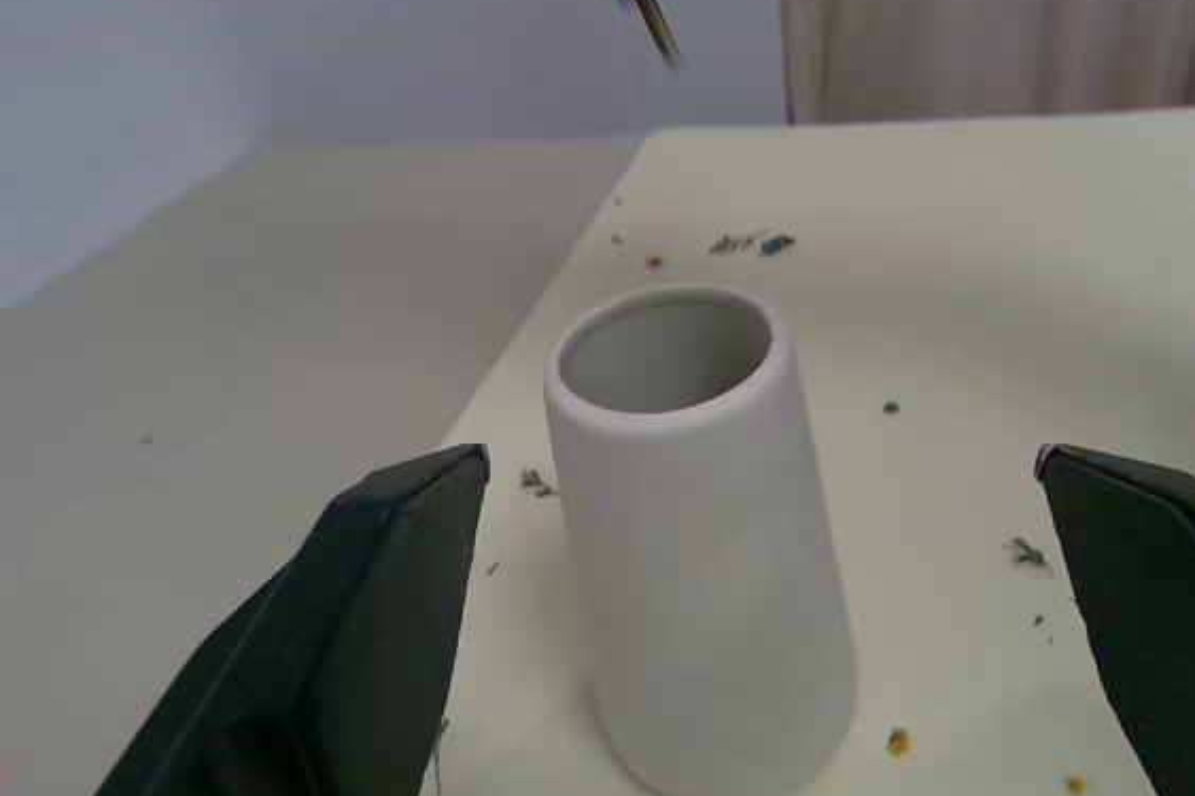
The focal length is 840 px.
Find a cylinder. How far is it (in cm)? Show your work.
Position in the image: (709, 676)
Opposite edges: (574, 569), (828, 525)
Span in the image = √((828 - 574)² + (569 - 525)²) = 258 px
Physical span ≈ 6.3 cm
Distance = focal length · physical span / span in the image = 840 · 6.3 / 258 = 20.5 cm
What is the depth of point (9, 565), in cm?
36.5
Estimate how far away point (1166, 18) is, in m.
1.284
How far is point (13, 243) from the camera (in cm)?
56.2
